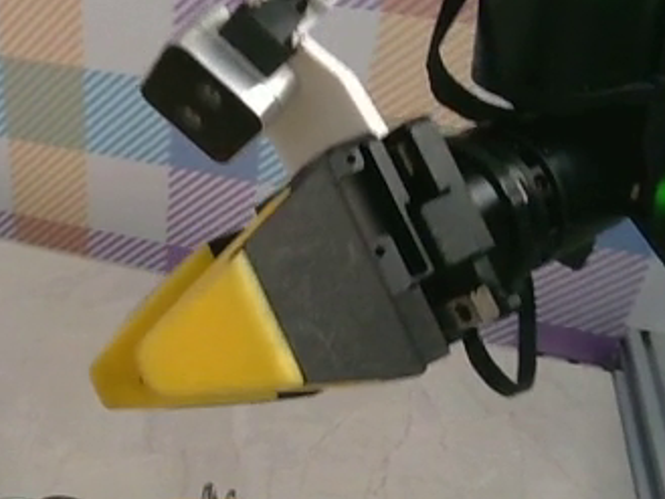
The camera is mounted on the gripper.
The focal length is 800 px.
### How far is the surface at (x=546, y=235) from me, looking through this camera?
approx. 27.6cm

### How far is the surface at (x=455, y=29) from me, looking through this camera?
approx. 65.9cm

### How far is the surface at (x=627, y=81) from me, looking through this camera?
approx. 26.9cm

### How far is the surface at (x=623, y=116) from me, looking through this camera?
approx. 29.5cm

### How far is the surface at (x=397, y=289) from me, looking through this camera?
approx. 21.0cm

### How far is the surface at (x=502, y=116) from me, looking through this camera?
approx. 28.9cm

